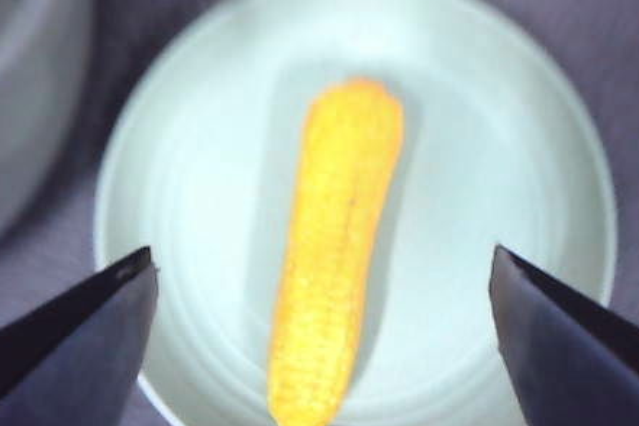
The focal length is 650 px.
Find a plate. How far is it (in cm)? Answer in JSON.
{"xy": [503, 152], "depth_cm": 27.5}
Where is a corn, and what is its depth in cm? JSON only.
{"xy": [335, 249], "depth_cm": 23.9}
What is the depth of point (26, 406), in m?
0.08
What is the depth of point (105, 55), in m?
0.30
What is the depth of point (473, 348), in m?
0.26
